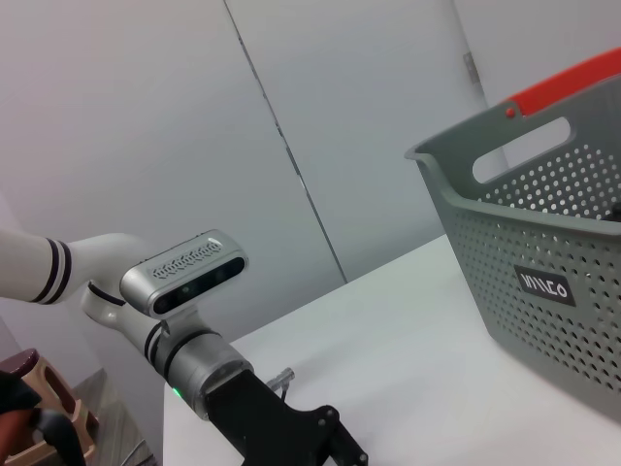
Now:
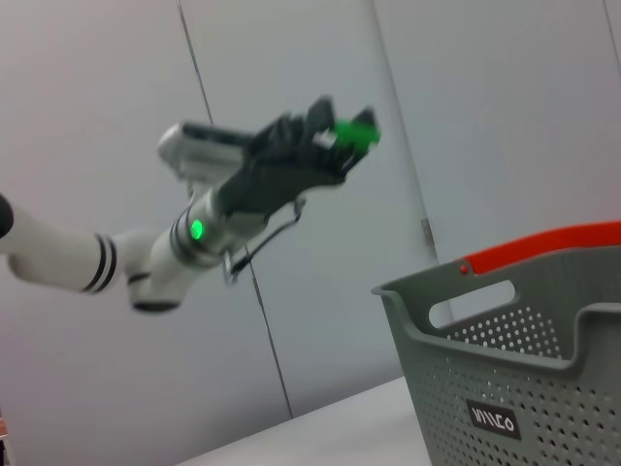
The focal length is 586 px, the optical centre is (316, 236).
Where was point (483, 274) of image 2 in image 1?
[532, 115]
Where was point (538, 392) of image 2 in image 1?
[592, 258]
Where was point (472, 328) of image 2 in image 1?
[522, 178]
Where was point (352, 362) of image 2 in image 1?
[401, 219]
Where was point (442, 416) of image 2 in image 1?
[491, 280]
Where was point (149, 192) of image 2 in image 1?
[163, 70]
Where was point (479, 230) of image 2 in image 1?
[529, 59]
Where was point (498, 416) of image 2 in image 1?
[549, 283]
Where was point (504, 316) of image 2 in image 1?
[558, 159]
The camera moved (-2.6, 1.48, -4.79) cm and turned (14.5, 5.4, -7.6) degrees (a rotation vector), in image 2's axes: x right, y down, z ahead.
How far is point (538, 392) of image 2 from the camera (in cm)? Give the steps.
Same point in image 1: (592, 258)
Lens distortion: small
Corrected for the turn = (592, 258) rotated by (-14.5, -5.4, 7.6) degrees = (524, 441)
Disparity in y = 441 − 392 = 49 px
Pixels from centre = 441 − 236 = 205 px
Depth = (focal length × move down − pixels from centre × move ahead) / disparity = (586 × 1.48 − 205 × (-4.79)) / 49 = (867.28 − (-981.95)) / 49 = 1849.23 / 49 = 37.7 cm
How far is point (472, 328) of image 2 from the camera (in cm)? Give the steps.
Same point in image 1: (522, 178)
Lens distortion: small
Corrected for the turn = (522, 178) rotated by (-14.5, -5.4, 7.6) degrees = (460, 350)
Disparity in y = 350 − 328 = 22 px
Pixels from centre = 350 − 236 = 114 px
Depth = (focal length × move down − pixels from centre × move ahead) / disparity = (586 × 1.48 − 114 × (-4.79)) / 22 = (867.28 − (-546.06)) / 22 = 1413.34 / 22 = 64.2 cm
